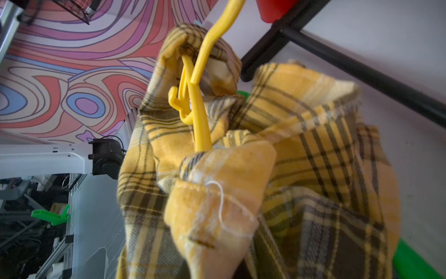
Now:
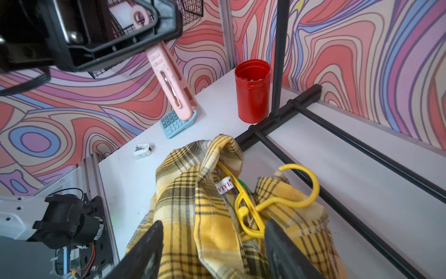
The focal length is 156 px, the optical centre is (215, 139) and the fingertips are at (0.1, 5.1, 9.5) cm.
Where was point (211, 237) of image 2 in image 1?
[165, 159]
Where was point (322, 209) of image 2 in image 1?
[349, 87]
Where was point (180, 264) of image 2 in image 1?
[140, 180]
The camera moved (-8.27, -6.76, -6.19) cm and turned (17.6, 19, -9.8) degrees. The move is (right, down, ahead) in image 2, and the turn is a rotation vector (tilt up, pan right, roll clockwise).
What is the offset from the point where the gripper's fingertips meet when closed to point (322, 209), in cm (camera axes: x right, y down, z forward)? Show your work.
In image 1: (349, 87)
Lens distortion: small, but non-square pixels can throw off triangulation
Estimated depth ≈ 20.2 cm
Right of the camera ≈ 13.9 cm
Down from the camera ≈ 8.5 cm
Offset = (right, down, depth) - fingertips = (13.9, 8.5, 20.2) - (0.1, 5.1, 9.5) = (13.8, 3.4, 10.7) cm
Between the fingers? no
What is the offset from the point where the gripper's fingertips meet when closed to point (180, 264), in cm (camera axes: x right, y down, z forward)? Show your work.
In image 1: (140, 180)
Lens distortion: small
Corrected for the turn = (140, 180) rotated by (-17.6, -19, 9.8) degrees = (25, 234)
Disparity in x = 25 - 180 = -155 px
Pixels from centre = 25 - 215 = -190 px
Depth = (focal length * move right - pixels from centre * move ahead) / disparity = (156 * (-8.27) - (-190) * (-6.19)) / (-155) = (-1290.12 - 1176.1) / (-155) = -2466.22 / (-155) = 15.9 cm
Right of the camera ≈ -3.6 cm
Down from the camera ≈ 11.9 cm
Offset = (right, down, depth) - fingertips = (-3.6, 11.9, 15.9) - (0.1, 5.1, 9.5) = (-3.7, 6.8, 6.4) cm
Between the fingers? no
